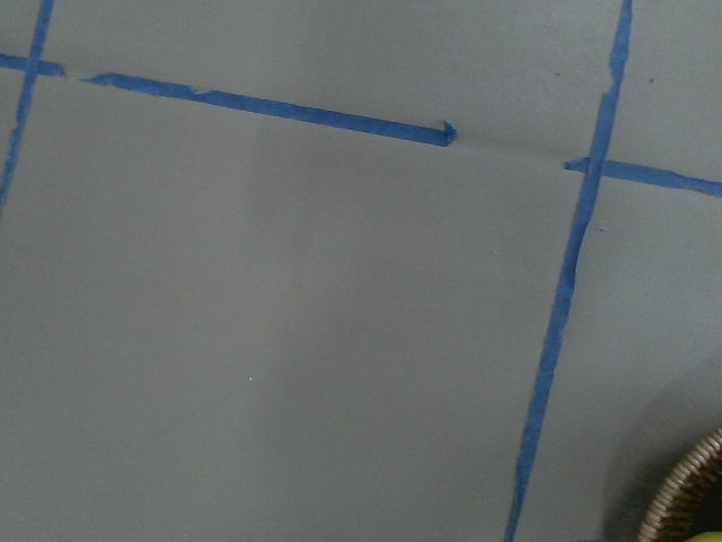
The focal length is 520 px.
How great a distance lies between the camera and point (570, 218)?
0.322 m

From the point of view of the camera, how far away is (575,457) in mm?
317

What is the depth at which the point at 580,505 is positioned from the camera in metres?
0.316

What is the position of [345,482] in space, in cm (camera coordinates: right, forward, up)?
(-1.1, 33.7, -13.8)

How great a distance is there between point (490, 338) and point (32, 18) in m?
0.396

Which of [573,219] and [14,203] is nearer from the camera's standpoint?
[573,219]

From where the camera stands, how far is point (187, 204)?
357 millimetres

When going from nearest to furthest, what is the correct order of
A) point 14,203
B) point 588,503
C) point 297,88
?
point 588,503 < point 297,88 < point 14,203

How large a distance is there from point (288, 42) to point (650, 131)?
0.237m

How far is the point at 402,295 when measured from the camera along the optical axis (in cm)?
33.5

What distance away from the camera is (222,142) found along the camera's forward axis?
35.5cm

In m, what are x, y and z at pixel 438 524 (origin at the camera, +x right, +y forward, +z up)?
(0.048, 0.328, -0.160)

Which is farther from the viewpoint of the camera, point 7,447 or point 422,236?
point 7,447

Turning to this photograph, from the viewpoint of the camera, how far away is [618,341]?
316mm

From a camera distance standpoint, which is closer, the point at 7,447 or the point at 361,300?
the point at 361,300

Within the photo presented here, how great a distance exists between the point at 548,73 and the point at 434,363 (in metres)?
0.195

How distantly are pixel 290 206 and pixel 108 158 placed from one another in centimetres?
13.6

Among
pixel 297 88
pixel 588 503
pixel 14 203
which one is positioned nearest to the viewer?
pixel 588 503

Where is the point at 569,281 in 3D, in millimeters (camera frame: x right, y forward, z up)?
(127, 321, -8)

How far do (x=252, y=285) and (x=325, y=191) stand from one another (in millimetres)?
79

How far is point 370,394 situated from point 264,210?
0.140 metres

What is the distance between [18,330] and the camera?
0.372 meters

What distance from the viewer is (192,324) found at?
35.4cm
